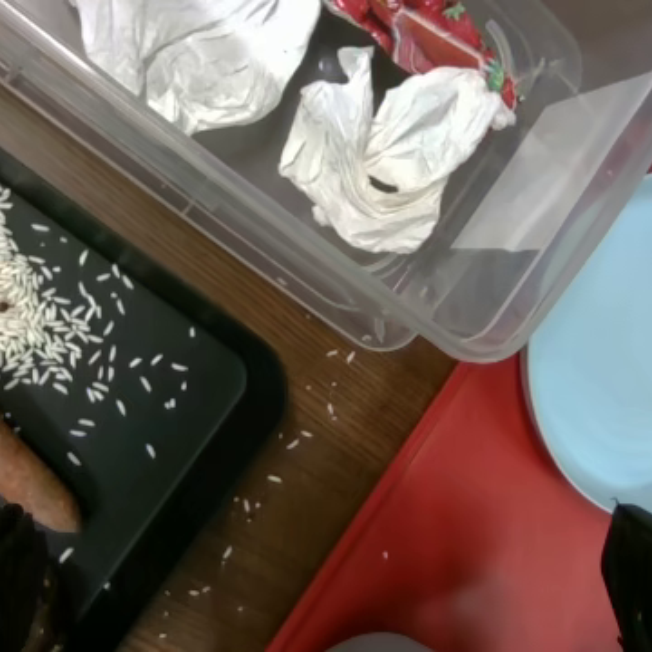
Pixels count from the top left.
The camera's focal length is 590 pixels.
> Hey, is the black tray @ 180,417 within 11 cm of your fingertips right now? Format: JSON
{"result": false}
